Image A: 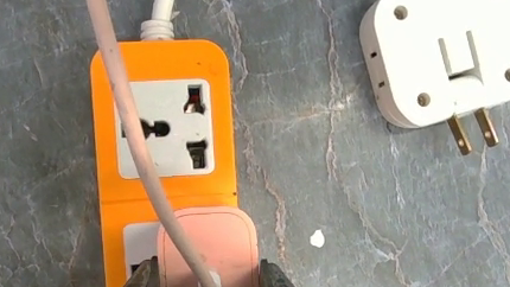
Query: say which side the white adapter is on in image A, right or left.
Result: right
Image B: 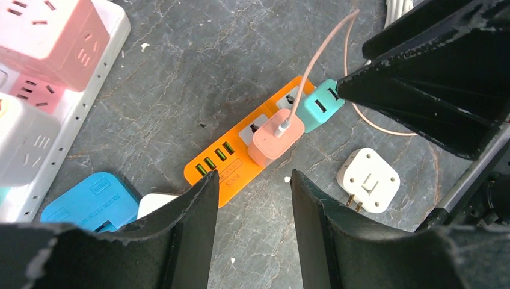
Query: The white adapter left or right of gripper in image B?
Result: right
